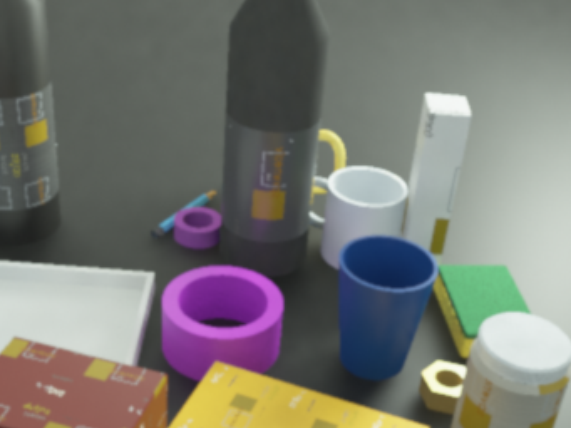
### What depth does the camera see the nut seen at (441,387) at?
About 728mm

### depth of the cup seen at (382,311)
About 711mm

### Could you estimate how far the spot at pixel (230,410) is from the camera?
About 671mm

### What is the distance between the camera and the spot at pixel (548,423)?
About 656mm

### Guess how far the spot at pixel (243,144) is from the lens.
About 813mm

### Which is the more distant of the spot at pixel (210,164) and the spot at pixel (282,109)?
The spot at pixel (210,164)

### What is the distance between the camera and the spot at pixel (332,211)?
About 880mm

